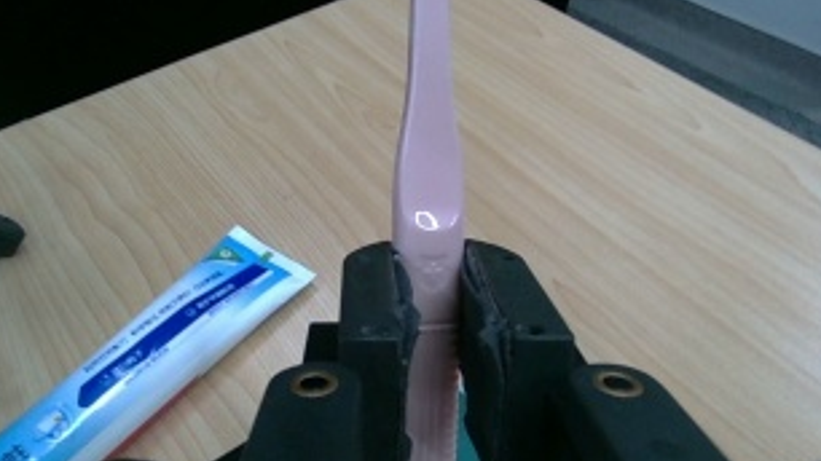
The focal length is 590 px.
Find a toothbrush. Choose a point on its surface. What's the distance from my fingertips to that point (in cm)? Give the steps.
Where the fingertips would meet: pixel (423, 290), depth ≈ 11.2 cm
Toothbrush: pixel (427, 170), depth ≈ 10.5 cm
Forward = object depth - fingertip depth = 10.5 - 11.2 = -0.7 cm
Right of the fingertips ≈ 0.0 cm
Down from the fingertips ≈ -2.2 cm
Straight-line distance = √(forward² + right² + down²) = √((-0.7)² + 0.0² + (-2.2)²) = 2.3 cm
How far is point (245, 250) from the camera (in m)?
0.313
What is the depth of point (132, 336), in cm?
26.4
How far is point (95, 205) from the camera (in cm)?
35.6
